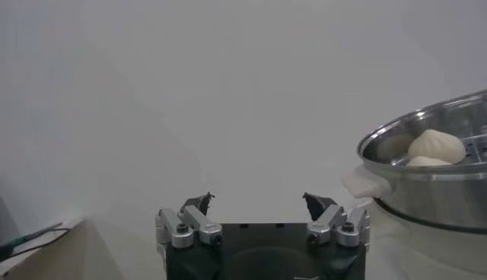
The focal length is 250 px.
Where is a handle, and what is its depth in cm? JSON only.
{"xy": [366, 185], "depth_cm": 34.2}
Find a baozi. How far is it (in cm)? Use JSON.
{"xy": [437, 145], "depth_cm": 38.2}
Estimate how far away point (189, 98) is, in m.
0.613
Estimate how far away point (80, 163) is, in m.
0.649
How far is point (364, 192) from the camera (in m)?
0.339
